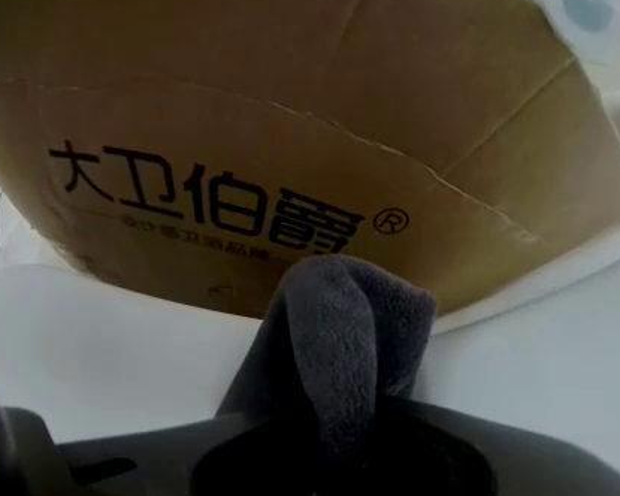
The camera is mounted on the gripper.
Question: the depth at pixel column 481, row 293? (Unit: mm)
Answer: Around 276 mm.

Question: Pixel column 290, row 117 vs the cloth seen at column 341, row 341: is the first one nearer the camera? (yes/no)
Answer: No.

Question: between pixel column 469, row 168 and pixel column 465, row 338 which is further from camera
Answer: Pixel column 469, row 168.

